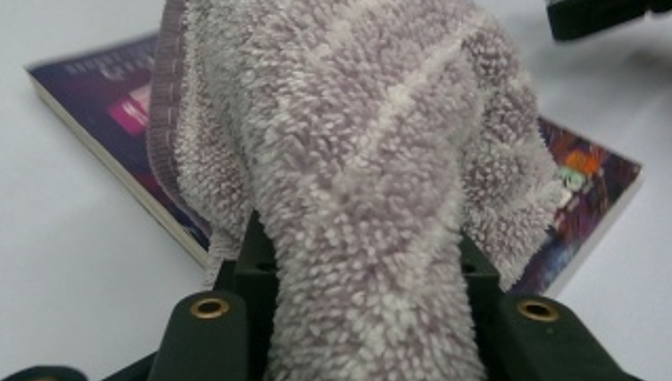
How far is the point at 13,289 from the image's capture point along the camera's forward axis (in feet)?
0.534

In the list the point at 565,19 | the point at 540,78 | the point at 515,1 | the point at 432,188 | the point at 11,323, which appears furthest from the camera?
the point at 515,1

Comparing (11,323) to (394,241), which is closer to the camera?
(394,241)

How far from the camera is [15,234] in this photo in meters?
0.180

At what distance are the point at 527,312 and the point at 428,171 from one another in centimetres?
2.7

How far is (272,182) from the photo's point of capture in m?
0.077

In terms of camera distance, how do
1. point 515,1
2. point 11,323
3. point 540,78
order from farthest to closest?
1. point 515,1
2. point 540,78
3. point 11,323

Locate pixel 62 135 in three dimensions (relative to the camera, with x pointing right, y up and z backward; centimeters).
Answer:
(-14.0, 2.8, -22.4)

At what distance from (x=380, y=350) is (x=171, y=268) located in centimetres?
13.6

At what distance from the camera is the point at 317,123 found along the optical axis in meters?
0.078

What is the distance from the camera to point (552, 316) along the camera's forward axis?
0.070 meters

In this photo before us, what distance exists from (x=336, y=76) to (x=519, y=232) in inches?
2.43

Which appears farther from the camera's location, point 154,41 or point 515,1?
point 515,1

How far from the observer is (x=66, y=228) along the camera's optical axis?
0.606 feet

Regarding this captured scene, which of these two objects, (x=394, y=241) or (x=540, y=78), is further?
(x=540, y=78)

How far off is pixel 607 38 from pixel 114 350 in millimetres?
358

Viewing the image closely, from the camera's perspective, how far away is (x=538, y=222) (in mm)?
116

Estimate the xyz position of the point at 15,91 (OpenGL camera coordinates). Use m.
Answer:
(-0.181, 0.056, -0.246)

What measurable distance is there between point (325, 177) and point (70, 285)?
0.142 m

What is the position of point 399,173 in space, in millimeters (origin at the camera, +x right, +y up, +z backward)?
(10, 3, -75)

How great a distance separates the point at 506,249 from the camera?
112 millimetres

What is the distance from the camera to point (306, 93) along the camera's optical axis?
81 millimetres
